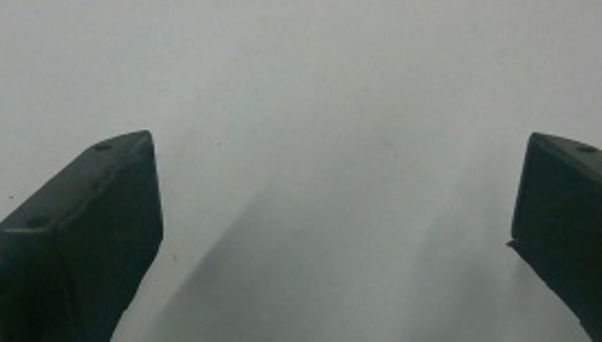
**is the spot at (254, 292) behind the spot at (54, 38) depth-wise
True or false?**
false

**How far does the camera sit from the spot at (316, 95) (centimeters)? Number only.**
13.6

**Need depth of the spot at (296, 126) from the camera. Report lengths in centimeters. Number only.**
13.1

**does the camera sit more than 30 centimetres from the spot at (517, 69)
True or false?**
false

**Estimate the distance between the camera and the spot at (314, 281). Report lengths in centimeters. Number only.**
10.9

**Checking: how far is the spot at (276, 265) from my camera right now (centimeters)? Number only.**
11.2

